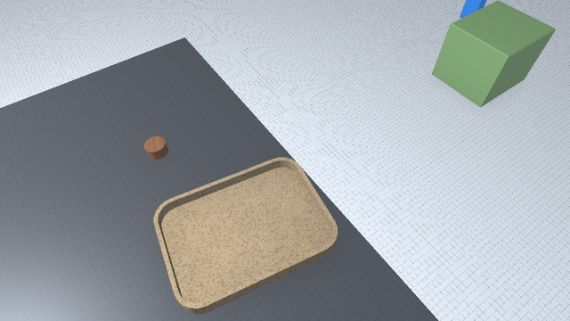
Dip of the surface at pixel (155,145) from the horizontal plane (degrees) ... 1°
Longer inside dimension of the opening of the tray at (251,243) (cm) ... 25 cm
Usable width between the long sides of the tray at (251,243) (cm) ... 18 cm
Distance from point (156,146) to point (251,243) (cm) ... 27 cm
